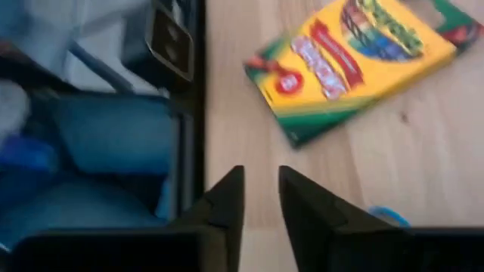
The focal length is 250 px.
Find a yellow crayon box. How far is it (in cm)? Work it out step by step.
Position in the image: (364, 48)
Opposite edges: (267, 101), (416, 17)
Apparent size = √((416 - 267)² + (101 - 17)²) = 171 px
True size ≈ 9.6 cm
Depth = focal length · true size / apparent size = 250 · 9.6 / 171 = 14.0 cm
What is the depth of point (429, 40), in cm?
13.1
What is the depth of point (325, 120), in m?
0.14
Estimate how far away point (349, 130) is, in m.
0.14
